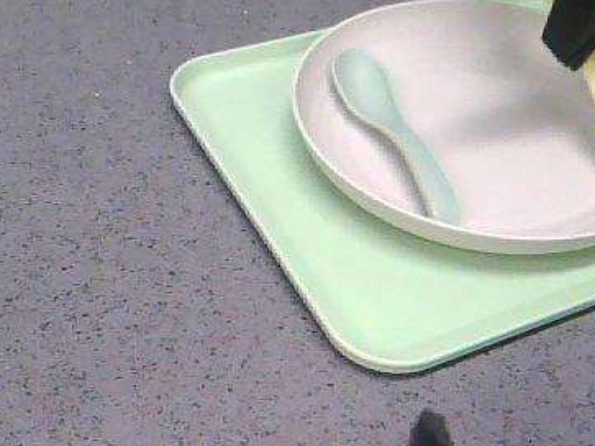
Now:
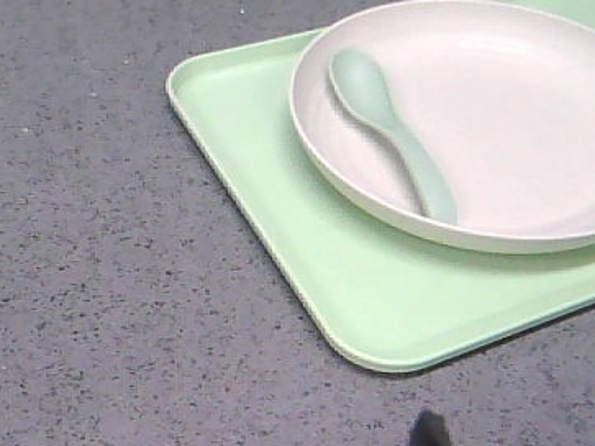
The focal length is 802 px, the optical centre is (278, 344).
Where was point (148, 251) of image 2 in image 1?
[151, 251]
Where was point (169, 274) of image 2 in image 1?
[172, 274]
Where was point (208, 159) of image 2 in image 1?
[211, 160]
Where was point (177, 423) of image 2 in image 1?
[180, 424]
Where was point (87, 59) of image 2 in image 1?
[90, 59]
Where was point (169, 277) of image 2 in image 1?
[172, 277]
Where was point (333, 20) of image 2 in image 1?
[336, 21]
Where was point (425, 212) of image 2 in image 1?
[428, 212]
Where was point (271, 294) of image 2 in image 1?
[274, 294]
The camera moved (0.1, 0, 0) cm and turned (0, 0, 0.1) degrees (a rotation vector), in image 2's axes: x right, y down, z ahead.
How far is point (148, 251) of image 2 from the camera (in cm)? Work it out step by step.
Match in image 1: (151, 251)
Lens distortion: small
With the camera's turn undone = (151, 251) rotated by (0, 0, -0.1) degrees = (151, 251)
Shift in x = 151 - 148 = 3 px, too small to triangulate
Depth: about 40.8 cm
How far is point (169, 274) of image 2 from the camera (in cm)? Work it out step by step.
Match in image 1: (172, 274)
Lens distortion: small
With the camera's turn undone = (172, 274) rotated by (0, 0, -0.1) degrees = (172, 274)
Shift in x = 172 - 169 = 3 px, too small to triangulate
Depth: about 39.9 cm
